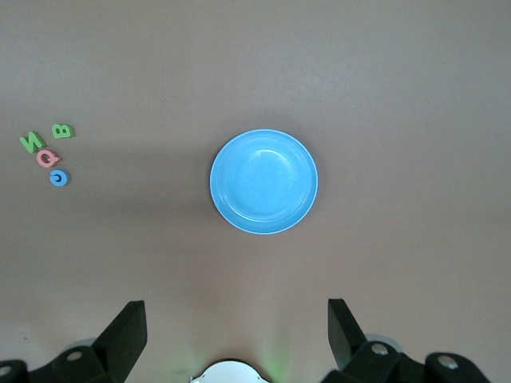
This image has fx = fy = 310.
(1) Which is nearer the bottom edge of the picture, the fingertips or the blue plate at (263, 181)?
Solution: The fingertips are closer to the bottom edge than the blue plate at (263, 181).
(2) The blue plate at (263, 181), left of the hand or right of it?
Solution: Pretty sure it's right.
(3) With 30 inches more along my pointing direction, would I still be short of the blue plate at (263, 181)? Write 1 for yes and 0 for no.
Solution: 0
